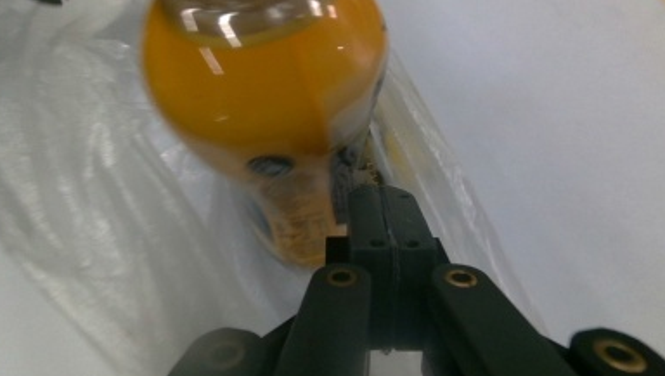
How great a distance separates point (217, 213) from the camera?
0.648 ft

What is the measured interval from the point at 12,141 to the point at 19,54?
0.066 m

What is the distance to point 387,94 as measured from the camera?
228 millimetres

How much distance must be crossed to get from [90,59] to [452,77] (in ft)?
0.744

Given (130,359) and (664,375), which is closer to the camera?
(664,375)

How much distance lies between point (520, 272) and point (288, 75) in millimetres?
163

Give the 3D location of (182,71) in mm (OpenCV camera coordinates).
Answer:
(-29, -22, 74)

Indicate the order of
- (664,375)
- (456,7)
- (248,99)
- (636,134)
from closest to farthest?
(664,375) → (248,99) → (636,134) → (456,7)

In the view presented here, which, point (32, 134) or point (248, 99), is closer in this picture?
point (248, 99)

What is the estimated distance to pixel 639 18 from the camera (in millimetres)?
243

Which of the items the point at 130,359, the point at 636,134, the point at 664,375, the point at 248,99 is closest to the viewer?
the point at 664,375

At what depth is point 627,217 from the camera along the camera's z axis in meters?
0.191

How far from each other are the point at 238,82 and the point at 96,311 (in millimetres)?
166

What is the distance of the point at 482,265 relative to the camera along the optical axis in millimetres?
186

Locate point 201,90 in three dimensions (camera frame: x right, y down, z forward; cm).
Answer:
(-2.5, -1.9, 7.3)

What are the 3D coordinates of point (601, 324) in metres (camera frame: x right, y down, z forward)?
(0.128, 0.065, 0.173)

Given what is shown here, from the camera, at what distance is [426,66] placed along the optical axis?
235 mm

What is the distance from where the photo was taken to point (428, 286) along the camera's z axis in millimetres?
71

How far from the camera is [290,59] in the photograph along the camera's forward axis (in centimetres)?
7.2

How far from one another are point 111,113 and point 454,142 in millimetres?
201

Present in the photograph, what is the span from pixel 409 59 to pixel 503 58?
59mm

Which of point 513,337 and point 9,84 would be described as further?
point 9,84

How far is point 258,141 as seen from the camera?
0.078 meters
